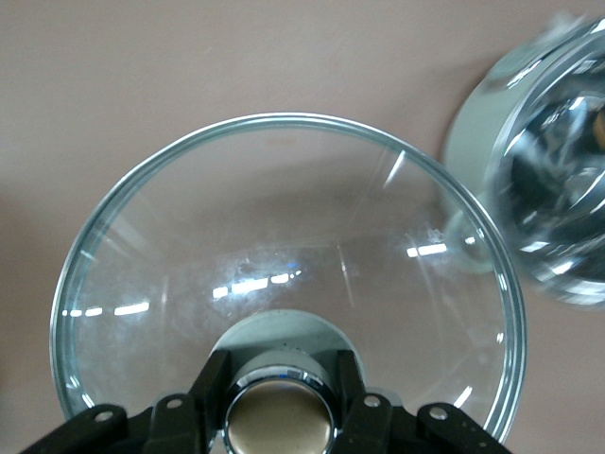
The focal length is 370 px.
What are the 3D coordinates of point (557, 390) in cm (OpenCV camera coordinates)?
(34.5, 21.8, 49.7)

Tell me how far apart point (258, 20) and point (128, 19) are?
139 mm

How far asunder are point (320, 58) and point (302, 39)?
0.088 ft

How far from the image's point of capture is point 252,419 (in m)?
0.118

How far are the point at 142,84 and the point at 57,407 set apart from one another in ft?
1.537

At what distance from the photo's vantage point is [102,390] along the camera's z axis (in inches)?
7.84

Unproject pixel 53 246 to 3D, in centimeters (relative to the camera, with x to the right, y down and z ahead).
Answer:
(-31.8, 1.9, 45.7)

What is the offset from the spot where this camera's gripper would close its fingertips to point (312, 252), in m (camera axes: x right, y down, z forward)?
(0.018, -0.040, 0.229)

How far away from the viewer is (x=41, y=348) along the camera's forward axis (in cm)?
49.7

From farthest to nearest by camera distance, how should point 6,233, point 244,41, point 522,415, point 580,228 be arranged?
point 522,415 → point 6,233 → point 244,41 → point 580,228

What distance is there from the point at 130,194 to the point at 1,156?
367 millimetres

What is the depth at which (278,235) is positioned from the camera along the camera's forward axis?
15.12 inches

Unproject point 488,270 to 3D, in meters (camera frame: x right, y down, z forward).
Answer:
(0.102, 0.022, 0.203)

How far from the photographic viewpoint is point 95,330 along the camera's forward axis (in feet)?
0.660

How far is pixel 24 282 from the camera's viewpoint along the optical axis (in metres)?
0.471

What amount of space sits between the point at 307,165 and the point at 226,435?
0.269 m

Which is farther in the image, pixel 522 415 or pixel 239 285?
pixel 522 415

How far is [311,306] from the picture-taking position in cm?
39.7

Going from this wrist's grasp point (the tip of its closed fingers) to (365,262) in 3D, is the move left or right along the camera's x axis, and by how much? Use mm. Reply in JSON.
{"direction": "right", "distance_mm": 75}

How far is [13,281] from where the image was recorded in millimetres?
471

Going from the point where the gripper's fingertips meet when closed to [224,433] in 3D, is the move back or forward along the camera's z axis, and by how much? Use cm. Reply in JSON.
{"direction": "back", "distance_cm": 4.3}

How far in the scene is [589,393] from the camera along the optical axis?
497 mm

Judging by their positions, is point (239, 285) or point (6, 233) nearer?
point (239, 285)

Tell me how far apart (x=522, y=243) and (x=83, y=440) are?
341 mm

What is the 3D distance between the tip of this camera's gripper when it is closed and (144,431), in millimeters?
68

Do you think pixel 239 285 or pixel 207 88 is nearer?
pixel 239 285

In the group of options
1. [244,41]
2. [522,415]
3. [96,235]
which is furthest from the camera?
[522,415]
